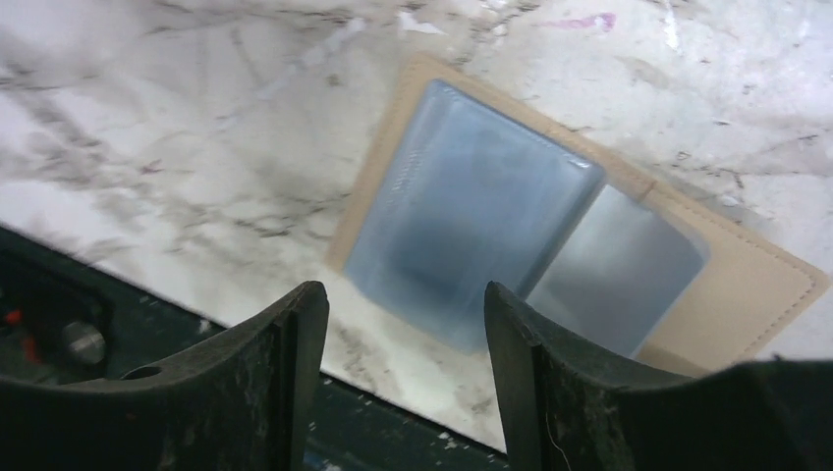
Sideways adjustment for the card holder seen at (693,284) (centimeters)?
11.0 cm right
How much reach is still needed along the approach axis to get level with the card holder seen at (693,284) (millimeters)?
about 8 mm
